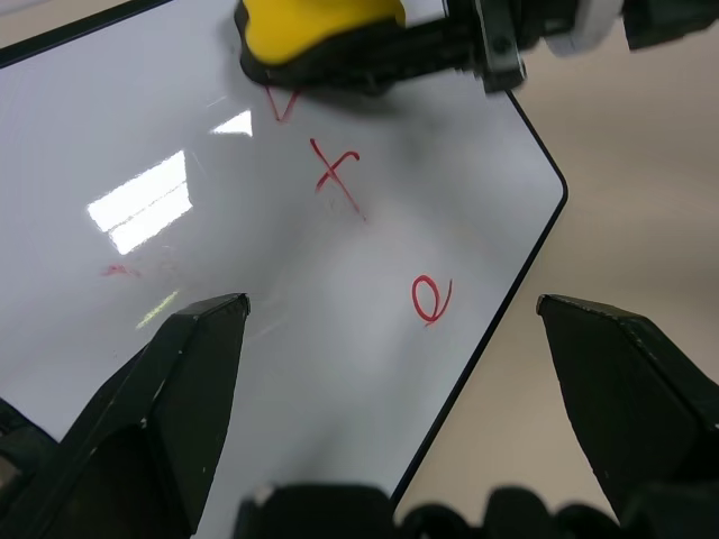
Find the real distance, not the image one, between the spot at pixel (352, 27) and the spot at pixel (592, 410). About 5.8 inches apart.
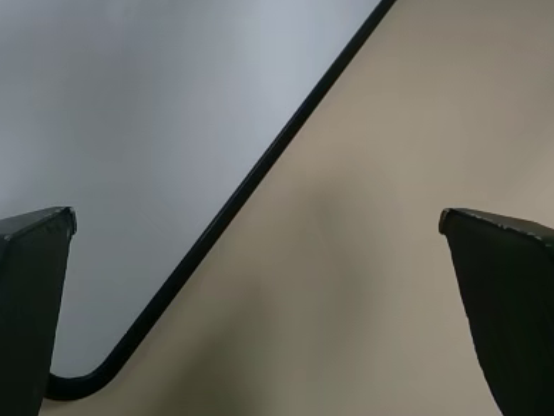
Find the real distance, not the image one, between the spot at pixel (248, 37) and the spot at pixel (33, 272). About 4.0 inches apart.
